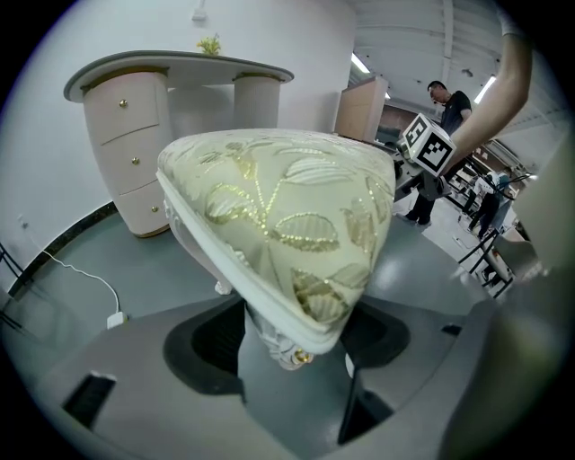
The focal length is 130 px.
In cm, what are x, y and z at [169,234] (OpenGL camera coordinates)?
(-56.3, -1.9, -51.8)

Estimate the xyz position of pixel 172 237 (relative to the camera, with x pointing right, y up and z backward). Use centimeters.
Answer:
(-53.2, -3.5, -50.5)

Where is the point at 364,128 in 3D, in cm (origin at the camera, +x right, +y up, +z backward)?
(65.0, 88.3, -91.9)

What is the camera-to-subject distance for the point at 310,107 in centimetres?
118.7

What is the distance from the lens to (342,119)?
1.295 meters

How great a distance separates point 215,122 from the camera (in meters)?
0.777

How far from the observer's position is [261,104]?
0.593 metres

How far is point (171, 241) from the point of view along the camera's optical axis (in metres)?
0.490

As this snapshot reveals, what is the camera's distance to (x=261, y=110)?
0.619 meters

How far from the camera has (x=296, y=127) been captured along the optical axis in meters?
1.255

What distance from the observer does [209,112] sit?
705 mm

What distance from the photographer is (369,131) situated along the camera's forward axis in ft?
3.022
